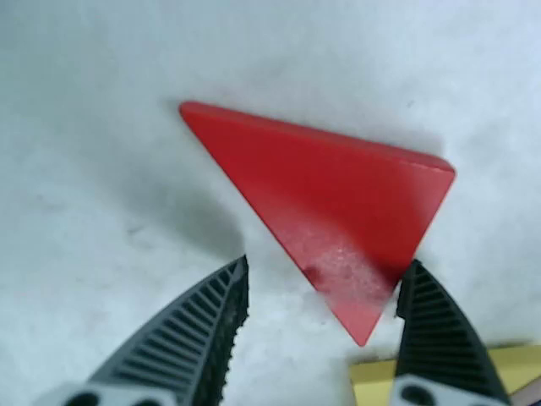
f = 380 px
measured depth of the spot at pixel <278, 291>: 5.1 in
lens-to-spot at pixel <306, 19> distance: 3.4 in
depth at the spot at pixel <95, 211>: 4.6 in
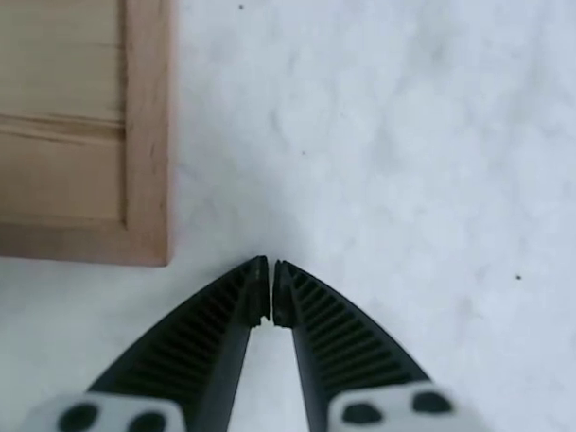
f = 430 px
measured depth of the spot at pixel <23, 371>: 4.9 in
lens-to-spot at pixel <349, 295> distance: 4.8 in
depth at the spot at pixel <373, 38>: 4.2 in
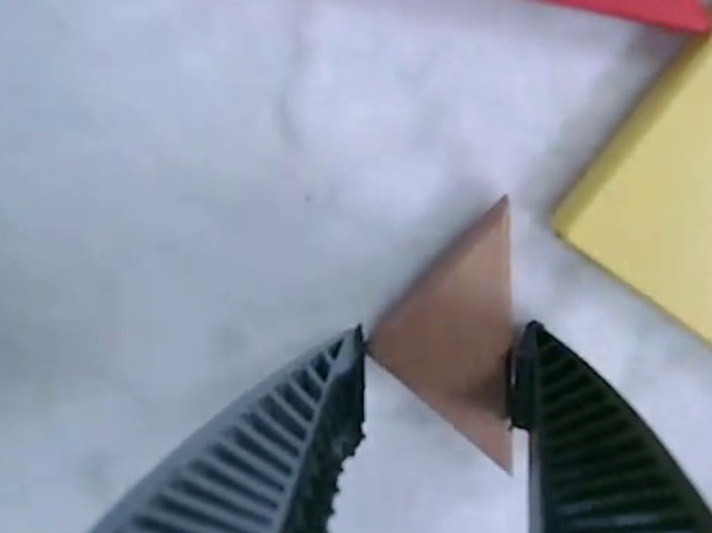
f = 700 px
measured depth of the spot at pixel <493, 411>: 4.8 in
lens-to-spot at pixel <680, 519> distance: 3.3 in
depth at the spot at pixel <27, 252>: 4.8 in
